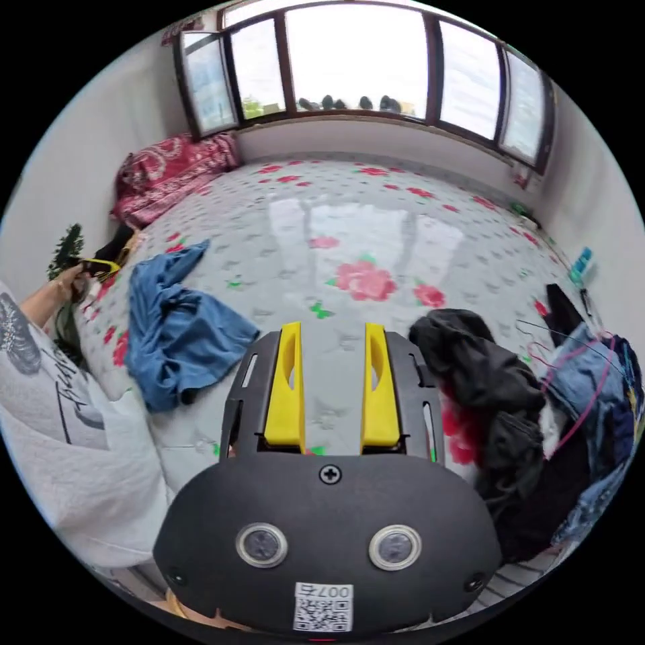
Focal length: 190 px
| estimated 3D distance, the spot at [474, 270] to the spot at [431, 226] (millimetres) | 198 |
| line length the spot at [409, 182] to the spot at [211, 299] (millimetres) | 961 |
| the spot at [273, 237] vs the spot at [409, 182] closest | spot at [273, 237] |
